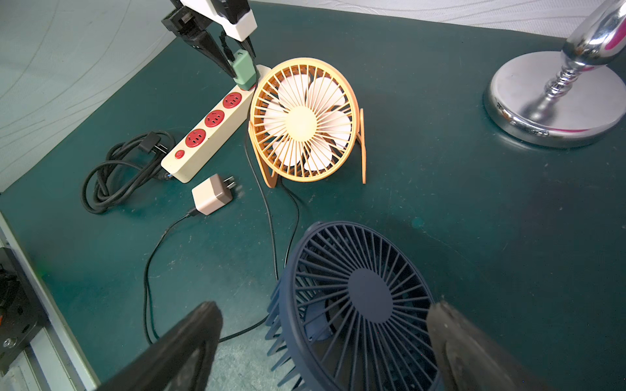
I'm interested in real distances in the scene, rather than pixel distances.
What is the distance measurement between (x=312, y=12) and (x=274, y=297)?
0.643m

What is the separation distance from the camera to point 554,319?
0.209 m

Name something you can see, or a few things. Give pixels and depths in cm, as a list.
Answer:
- orange fan [302, 121]: 27.0 cm
- navy fan [369, 294]: 16.4 cm

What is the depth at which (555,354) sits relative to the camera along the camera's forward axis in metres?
0.198

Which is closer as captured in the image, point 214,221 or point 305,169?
point 305,169

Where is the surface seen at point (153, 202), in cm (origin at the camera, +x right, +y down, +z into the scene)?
(-27.8, 1.7, 37.0)

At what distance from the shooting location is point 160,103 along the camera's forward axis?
50.1 centimetres

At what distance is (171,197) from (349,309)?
348mm

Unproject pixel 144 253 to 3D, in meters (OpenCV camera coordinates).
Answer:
(-0.259, 0.086, 0.326)

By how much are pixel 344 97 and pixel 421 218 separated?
16.7cm

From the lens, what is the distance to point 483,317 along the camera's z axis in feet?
0.721

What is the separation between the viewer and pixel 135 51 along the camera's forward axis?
601 millimetres

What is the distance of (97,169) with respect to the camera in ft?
1.305

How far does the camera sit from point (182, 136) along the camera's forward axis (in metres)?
0.433

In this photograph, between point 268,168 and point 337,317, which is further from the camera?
point 268,168

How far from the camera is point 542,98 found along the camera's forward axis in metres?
0.290

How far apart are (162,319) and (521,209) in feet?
1.497

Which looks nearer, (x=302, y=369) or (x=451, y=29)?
(x=302, y=369)
